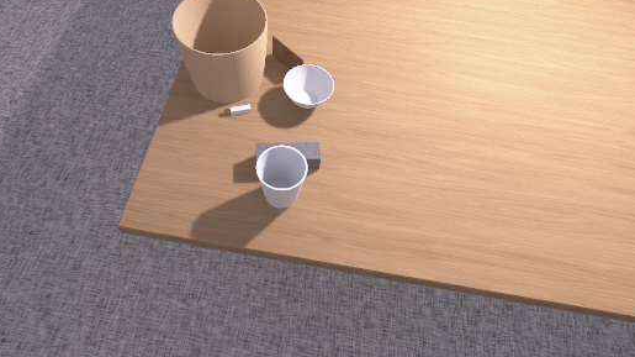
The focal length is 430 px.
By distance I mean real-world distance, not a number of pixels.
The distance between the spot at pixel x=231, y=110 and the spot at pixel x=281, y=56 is 6.1 inches.
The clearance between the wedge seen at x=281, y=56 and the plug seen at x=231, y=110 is 4.6 inches.
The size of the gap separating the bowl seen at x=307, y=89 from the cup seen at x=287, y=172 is 4.8 inches.
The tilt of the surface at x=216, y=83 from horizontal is 85 degrees.
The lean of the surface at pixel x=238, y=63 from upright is 2 degrees.
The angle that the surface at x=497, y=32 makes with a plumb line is 90 degrees.
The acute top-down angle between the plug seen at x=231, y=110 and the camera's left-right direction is 14 degrees.
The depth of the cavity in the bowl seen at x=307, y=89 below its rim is 1.7 inches.
